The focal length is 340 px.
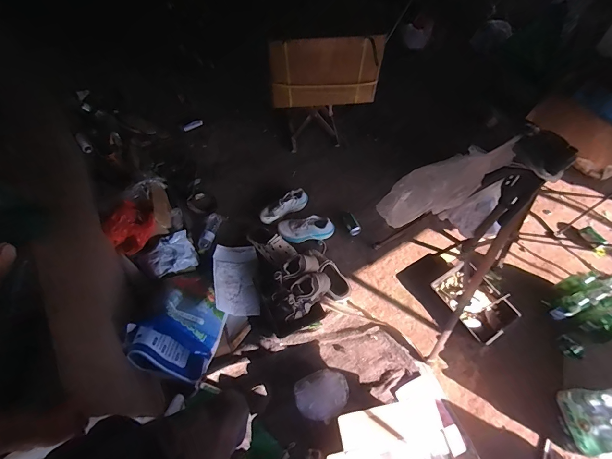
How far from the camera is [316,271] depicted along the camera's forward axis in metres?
1.438

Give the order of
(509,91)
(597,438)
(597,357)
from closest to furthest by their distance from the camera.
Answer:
(597,438) → (597,357) → (509,91)

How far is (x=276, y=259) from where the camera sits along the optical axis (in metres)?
1.566

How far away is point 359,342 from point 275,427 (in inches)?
17.87

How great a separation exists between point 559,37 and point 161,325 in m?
2.604

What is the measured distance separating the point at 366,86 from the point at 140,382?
141.3 centimetres

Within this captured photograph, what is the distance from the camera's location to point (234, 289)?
1.509 m

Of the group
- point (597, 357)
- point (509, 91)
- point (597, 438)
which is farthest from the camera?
point (509, 91)

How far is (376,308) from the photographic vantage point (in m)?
1.487

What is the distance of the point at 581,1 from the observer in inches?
71.79

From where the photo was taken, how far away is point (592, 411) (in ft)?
3.630

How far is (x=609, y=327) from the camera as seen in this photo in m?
1.306

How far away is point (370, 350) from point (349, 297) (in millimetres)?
232

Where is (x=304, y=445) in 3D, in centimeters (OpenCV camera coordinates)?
(-0.6, 78.1, 120.9)

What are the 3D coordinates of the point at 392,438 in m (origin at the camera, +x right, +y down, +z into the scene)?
(0.271, 0.653, 1.049)

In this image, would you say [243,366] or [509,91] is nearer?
[243,366]

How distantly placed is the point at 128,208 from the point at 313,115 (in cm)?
102.2

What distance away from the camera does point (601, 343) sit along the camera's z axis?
1.338 meters

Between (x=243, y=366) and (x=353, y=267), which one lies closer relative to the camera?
(x=243, y=366)

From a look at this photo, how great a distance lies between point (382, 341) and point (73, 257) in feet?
3.871

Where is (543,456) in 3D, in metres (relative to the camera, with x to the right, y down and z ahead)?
(0.853, 0.817, 1.203)

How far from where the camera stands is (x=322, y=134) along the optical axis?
1838 millimetres
